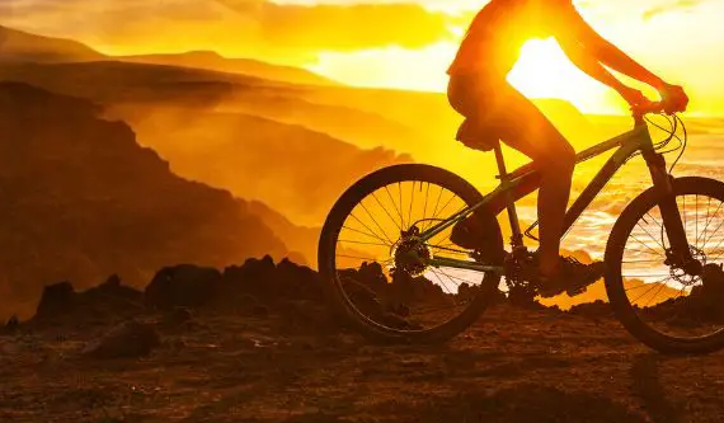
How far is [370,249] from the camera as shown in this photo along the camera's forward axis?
21.0 feet

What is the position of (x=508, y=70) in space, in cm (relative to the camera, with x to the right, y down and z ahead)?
(97, -93, 513)

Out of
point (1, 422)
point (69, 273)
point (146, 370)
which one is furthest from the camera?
point (69, 273)

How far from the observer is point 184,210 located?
33.1 metres

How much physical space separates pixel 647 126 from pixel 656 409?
188cm

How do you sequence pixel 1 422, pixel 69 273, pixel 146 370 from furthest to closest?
pixel 69 273 > pixel 146 370 > pixel 1 422

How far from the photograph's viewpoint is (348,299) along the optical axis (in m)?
6.09

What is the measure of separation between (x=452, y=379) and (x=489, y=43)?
212 centimetres

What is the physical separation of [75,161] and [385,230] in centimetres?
2989

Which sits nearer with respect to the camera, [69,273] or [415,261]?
[415,261]

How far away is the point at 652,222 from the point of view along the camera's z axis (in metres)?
5.16

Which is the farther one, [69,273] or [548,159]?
[69,273]

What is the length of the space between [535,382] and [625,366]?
796 mm

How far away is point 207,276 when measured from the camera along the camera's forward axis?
24.4ft

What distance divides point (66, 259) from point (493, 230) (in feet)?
82.2

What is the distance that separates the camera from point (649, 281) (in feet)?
20.6

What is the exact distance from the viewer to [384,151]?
68.2 m

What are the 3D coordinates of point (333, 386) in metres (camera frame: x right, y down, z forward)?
(-0.14, 0.99, 4.80)

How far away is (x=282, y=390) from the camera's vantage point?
15.7 feet

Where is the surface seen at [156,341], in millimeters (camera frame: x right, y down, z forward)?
(-1362, 864, 5955)

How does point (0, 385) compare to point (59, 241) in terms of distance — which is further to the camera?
point (59, 241)

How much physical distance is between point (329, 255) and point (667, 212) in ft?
7.81

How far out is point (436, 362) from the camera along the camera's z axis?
17.2ft
